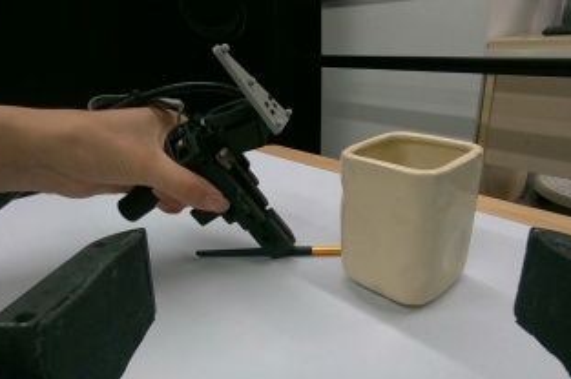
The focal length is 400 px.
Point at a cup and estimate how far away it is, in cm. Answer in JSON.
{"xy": [407, 214], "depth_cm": 25.0}
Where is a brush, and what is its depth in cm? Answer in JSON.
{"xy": [325, 248], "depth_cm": 36.3}
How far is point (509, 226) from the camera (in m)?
0.395
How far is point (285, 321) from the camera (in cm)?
28.3
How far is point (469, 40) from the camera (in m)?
1.305
